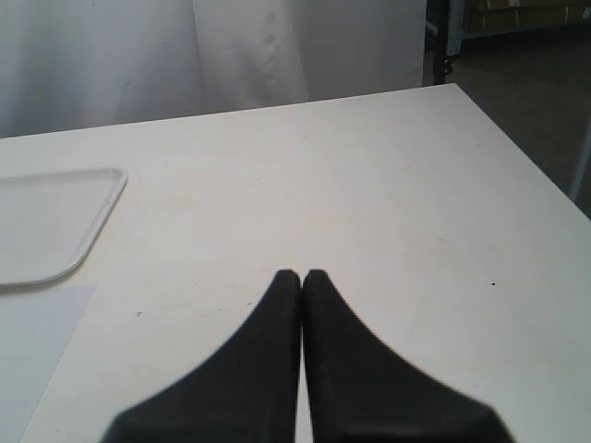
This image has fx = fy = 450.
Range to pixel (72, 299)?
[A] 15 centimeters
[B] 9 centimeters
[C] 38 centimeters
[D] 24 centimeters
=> [C] 38 centimeters
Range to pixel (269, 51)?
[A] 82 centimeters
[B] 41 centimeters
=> [A] 82 centimeters
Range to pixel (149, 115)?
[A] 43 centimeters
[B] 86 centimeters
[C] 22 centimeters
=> [B] 86 centimeters
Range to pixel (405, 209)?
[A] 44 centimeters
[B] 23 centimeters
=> [A] 44 centimeters
